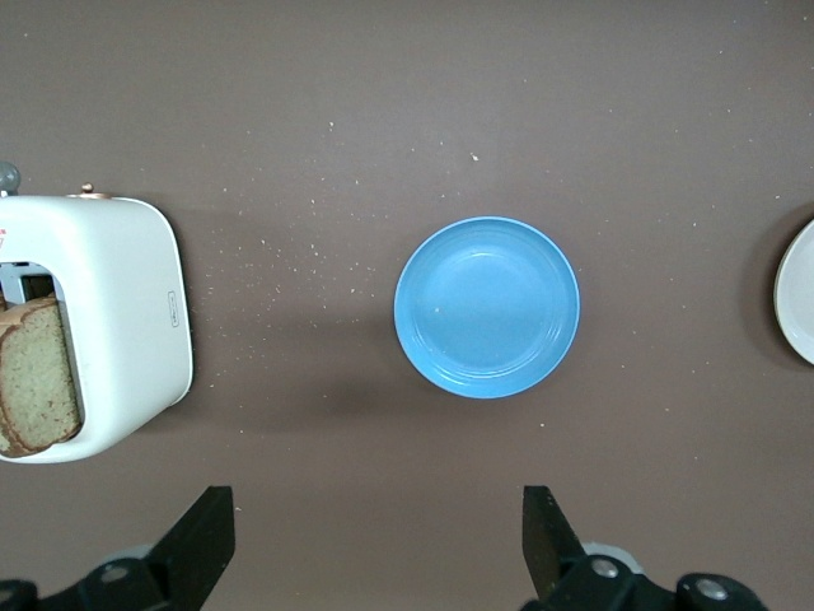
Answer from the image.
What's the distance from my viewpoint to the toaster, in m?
0.406 meters
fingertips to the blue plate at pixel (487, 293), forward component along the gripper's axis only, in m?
0.384 meters
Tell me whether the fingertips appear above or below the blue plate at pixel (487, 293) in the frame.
below
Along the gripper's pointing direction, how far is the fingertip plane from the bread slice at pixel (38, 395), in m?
0.198 meters
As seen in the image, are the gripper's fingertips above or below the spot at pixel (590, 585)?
above
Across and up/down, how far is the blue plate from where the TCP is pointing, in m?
right 0.094 meters, up 0.048 meters
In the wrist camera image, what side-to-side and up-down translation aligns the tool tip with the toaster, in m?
left 0.244 meters, up 0.090 meters
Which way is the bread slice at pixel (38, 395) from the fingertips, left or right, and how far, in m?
left 0.268 meters
